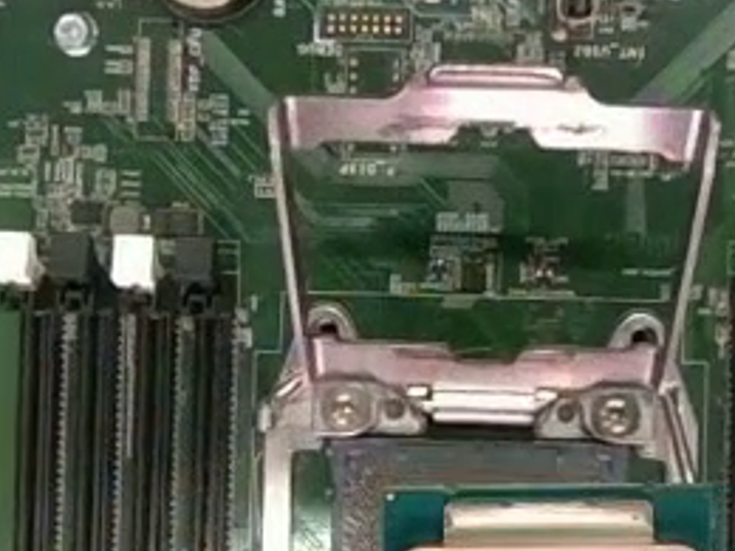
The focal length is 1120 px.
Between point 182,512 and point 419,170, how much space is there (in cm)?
7.4

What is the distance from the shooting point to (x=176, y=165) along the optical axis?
20.5cm

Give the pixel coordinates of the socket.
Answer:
[484,476]

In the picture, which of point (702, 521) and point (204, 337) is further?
point (204, 337)

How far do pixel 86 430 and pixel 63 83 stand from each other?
0.204 ft

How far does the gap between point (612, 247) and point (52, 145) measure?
0.102 metres

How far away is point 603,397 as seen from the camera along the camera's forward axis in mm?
191

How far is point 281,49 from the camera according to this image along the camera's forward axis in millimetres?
202

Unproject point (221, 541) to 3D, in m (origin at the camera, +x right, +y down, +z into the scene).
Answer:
(-0.025, 0.047, 0.205)

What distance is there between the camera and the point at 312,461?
20.1 cm

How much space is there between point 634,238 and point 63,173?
10.3 centimetres

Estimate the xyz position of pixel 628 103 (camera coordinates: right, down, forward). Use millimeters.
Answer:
(47, -31, 195)

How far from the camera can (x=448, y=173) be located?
0.654ft

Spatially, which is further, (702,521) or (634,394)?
(634,394)

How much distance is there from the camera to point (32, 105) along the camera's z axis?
0.679ft

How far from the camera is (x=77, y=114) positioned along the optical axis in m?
0.206

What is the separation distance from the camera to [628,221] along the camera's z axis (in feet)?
0.645
